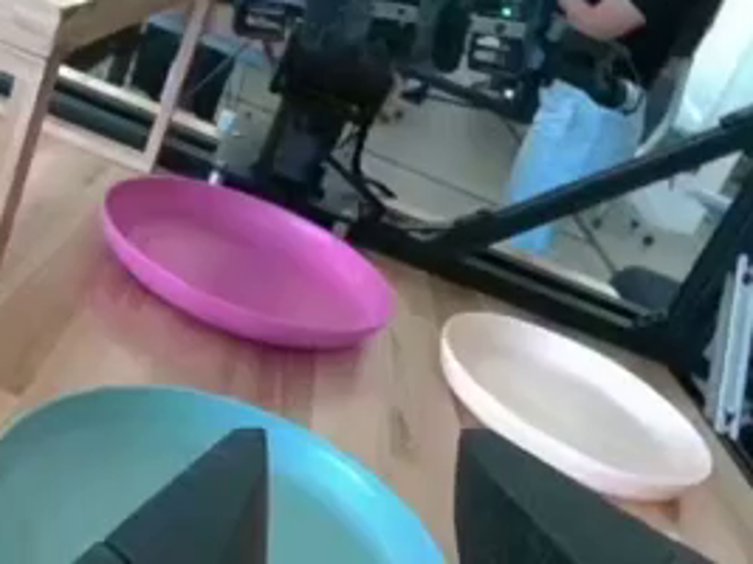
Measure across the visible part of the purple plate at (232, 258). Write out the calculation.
True size: about 19.0 cm
Edge pixels: (105, 210), (385, 322)
Apparent size = sqrt((385 - 105)^2 + (322 - 210)^2) = 302 px
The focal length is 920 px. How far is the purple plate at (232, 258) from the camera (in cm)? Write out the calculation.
Depth = focal length * true size / apparent size = 920 * 19.0 / 302 = 57.9 cm
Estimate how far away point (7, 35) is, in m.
0.306
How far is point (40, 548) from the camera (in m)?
0.316
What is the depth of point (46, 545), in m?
0.320
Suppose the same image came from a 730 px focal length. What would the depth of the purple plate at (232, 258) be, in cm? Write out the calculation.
Depth = focal length * true size / apparent size = 730 * 19.0 / 302 = 45.9 cm
